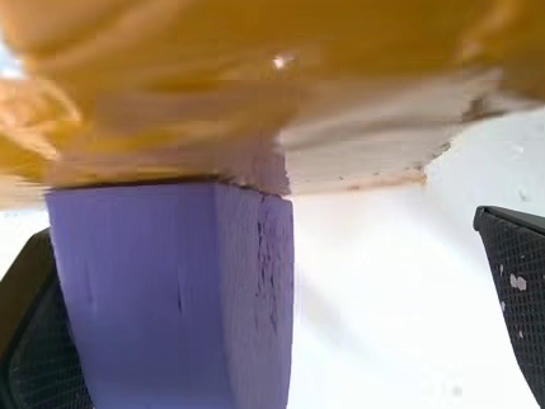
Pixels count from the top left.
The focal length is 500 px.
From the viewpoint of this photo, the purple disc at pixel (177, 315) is six centimetres away.
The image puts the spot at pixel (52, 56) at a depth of four centimetres.
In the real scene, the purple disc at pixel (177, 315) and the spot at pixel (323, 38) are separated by four centimetres, point to point.
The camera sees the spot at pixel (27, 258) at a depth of seven centimetres.
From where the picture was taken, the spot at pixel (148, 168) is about six centimetres away.
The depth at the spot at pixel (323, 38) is five centimetres.
